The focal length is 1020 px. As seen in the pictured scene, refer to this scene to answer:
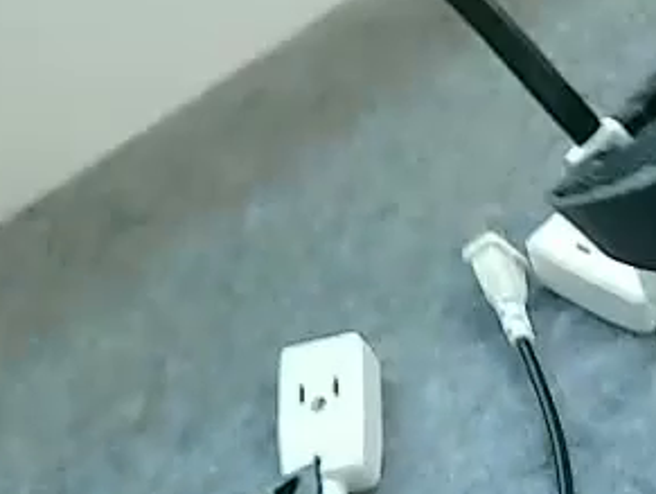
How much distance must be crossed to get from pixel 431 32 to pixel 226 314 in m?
0.155

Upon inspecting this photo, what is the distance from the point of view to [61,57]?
1.550ft

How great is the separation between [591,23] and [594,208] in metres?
0.284

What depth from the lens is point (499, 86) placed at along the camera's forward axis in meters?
0.401

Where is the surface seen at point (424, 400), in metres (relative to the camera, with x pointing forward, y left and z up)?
(0.315, -0.030, -0.048)

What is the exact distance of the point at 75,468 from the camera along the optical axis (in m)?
0.351

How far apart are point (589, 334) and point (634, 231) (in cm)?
18.1

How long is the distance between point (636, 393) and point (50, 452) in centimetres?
20.4

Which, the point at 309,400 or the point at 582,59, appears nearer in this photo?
the point at 309,400

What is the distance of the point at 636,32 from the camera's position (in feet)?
1.282

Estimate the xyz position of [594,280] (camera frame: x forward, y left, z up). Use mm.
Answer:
(299, -79, -10)

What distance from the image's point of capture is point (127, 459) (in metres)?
0.345

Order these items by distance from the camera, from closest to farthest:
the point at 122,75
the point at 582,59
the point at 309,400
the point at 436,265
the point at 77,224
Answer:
the point at 309,400, the point at 436,265, the point at 582,59, the point at 77,224, the point at 122,75

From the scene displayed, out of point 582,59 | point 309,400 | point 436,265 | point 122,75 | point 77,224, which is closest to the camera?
point 309,400

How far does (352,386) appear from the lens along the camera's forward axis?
30.1 centimetres

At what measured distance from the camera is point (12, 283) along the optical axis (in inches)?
17.05

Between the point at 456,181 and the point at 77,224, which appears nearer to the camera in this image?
the point at 456,181

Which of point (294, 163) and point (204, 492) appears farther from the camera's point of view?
point (294, 163)

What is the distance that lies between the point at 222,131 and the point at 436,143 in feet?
0.340

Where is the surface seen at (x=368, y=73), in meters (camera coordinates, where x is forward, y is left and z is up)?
(0.437, -0.017, 0.073)

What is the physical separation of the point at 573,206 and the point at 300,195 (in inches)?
10.26

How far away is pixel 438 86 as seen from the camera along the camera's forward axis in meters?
0.414

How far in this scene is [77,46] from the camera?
0.473m
